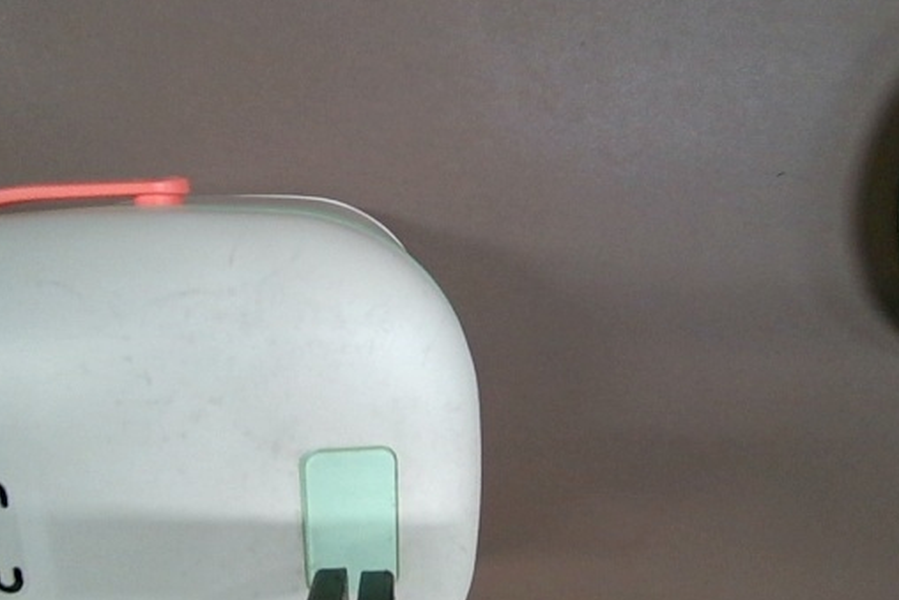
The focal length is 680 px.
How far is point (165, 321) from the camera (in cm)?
16.9
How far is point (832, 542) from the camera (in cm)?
41.2
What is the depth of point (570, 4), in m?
0.321
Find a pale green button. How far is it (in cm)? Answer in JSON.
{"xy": [351, 501], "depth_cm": 18.3}
